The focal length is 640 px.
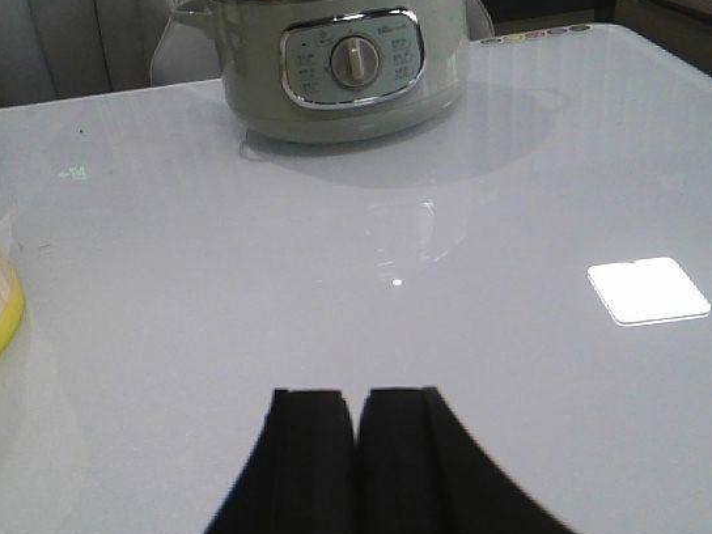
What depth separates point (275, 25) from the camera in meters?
0.528

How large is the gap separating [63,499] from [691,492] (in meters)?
0.277

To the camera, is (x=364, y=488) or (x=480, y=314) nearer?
(x=364, y=488)

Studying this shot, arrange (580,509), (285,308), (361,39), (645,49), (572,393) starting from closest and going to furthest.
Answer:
1. (580,509)
2. (572,393)
3. (285,308)
4. (361,39)
5. (645,49)

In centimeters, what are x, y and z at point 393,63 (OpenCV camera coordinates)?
(3.1, -17.0, 53.9)

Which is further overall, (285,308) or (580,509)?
(285,308)

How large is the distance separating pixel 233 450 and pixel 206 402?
0.040m

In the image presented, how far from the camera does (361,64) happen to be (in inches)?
20.82

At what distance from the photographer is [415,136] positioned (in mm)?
605

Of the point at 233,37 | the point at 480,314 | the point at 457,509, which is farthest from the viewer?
the point at 233,37

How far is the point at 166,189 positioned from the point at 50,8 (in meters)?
1.051

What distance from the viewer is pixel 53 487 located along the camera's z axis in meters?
0.309

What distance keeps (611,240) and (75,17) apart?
4.385 feet

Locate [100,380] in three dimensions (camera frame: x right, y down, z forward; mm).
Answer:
(-146, 65, 369)

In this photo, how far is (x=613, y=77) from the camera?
0.671m

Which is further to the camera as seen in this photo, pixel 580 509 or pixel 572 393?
pixel 572 393

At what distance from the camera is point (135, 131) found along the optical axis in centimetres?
71.2

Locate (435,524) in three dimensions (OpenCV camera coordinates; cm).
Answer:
(1.0, 3.3, 8.4)

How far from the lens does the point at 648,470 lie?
0.917 feet

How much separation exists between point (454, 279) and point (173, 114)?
1.541 ft

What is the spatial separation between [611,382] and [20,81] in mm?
1430

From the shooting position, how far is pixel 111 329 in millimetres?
409

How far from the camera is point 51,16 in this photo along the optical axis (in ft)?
4.532
